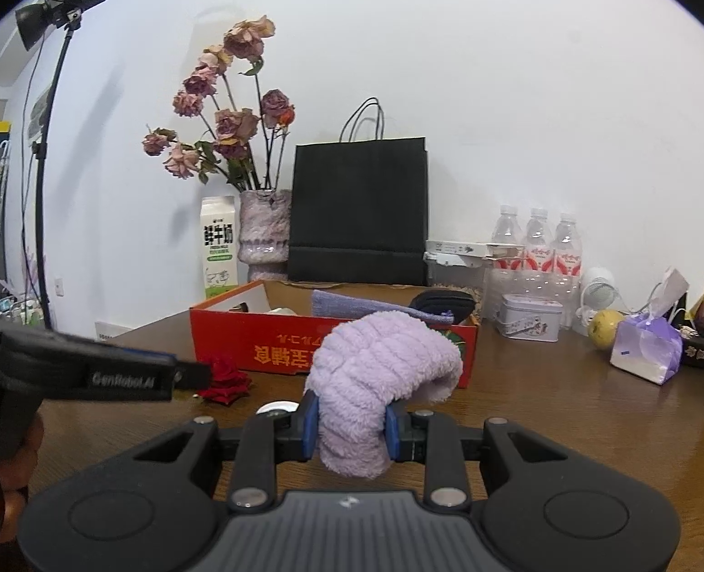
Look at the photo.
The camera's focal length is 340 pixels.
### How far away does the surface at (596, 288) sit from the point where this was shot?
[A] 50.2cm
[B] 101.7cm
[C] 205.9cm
[A]

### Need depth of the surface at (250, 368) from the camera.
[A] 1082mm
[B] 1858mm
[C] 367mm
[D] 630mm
[C]

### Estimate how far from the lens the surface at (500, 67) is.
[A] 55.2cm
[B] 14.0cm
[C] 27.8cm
[A]

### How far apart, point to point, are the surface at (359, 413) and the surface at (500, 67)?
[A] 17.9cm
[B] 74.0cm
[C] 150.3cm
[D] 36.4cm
[B]

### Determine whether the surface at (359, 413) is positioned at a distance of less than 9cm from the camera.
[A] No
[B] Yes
[A]

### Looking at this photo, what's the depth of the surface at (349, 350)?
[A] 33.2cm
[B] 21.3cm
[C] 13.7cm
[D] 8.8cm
[C]

